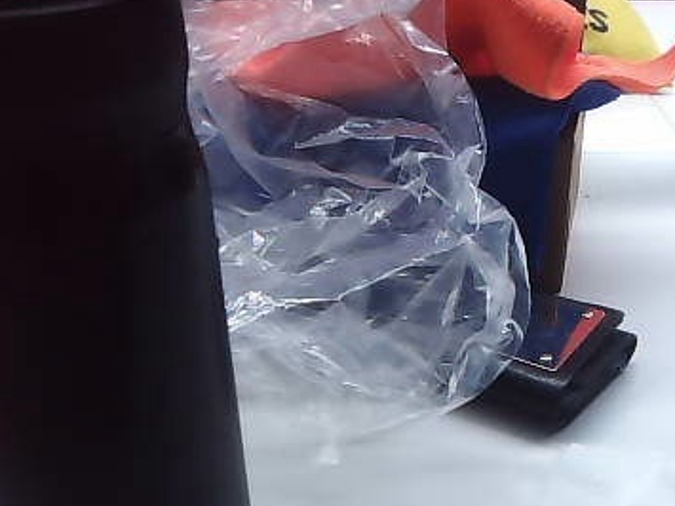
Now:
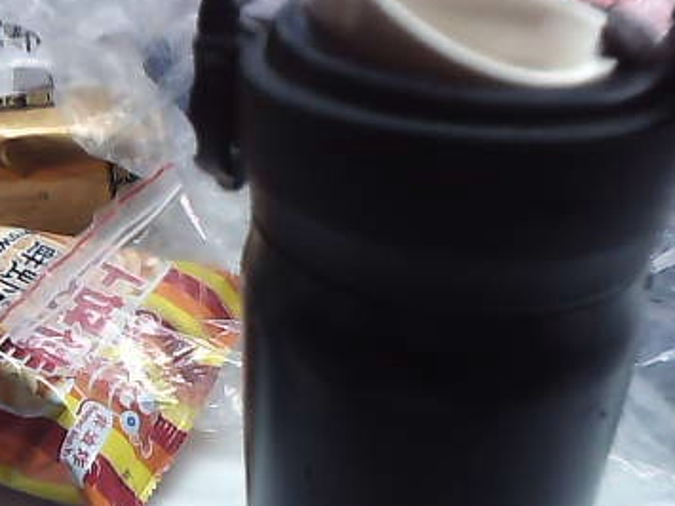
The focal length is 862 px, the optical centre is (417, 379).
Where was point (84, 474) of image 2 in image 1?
out of view
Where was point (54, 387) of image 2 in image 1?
out of view
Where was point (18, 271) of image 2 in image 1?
out of view
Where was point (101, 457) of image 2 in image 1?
out of view
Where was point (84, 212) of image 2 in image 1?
out of view
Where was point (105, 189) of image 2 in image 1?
out of view
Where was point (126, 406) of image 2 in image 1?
out of view
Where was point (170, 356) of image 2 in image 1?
out of view
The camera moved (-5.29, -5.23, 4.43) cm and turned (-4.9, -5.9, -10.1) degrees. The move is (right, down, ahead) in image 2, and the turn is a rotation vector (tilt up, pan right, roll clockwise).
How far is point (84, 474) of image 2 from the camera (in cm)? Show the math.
Match in image 1: out of view, so can't triangulate
Depth ≈ 28.5 cm
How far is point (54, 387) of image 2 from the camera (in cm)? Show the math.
Match in image 1: out of view, so can't triangulate
Depth ≈ 29.1 cm
